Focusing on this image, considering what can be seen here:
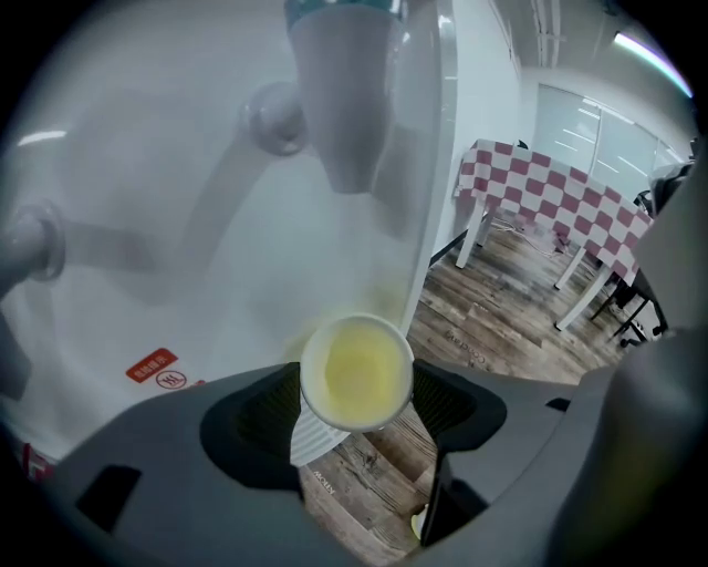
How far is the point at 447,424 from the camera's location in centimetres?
5.4

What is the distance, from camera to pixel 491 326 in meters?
0.644

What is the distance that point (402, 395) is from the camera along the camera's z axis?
0.264 feet

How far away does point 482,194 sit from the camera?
0.637m

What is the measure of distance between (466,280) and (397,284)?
0.962 meters

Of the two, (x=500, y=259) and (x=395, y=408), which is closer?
(x=395, y=408)

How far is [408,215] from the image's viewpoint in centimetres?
10.0

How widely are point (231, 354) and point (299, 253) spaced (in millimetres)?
70

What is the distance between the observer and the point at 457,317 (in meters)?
0.695

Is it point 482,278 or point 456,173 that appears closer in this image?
point 456,173

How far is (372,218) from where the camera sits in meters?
0.094

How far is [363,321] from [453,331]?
2.338ft

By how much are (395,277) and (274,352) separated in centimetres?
10.5

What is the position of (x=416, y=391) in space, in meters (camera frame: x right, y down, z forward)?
(0.033, 0.058, 0.078)

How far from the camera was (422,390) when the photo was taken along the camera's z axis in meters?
0.073

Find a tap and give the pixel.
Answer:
(341, 104)

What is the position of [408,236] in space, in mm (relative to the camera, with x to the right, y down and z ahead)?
(37, -33, 110)

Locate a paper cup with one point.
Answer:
[355,372]
